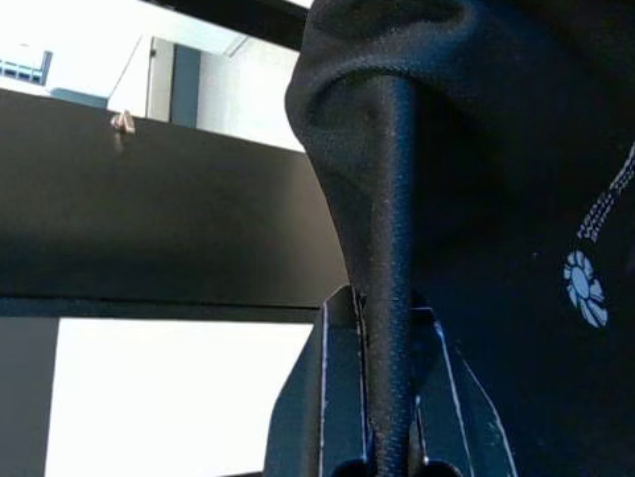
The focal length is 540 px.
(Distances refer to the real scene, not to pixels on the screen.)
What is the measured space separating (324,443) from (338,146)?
5.9cm

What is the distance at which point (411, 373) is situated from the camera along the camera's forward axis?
72 millimetres

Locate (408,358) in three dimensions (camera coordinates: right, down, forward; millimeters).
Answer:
(12, 16, 73)

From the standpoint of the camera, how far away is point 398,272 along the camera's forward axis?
0.258ft

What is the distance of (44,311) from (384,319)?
101.1cm

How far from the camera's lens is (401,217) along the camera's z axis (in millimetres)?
80

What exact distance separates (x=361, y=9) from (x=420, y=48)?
0.013 metres

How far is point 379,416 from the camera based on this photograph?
0.070 metres

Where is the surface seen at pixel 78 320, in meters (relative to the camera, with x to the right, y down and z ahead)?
(-0.429, 0.146, 0.960)

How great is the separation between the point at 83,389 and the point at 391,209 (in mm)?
1002

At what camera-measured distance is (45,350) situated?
94.2 centimetres

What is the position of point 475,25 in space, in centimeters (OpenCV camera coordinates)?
(3.1, -4.2, 10.4)

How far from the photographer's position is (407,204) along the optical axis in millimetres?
81

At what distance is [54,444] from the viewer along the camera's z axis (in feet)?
3.040

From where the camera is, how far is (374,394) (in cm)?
7.2

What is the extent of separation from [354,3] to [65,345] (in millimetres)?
989

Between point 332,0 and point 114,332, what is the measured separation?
0.974 m

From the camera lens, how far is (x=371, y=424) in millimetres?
70
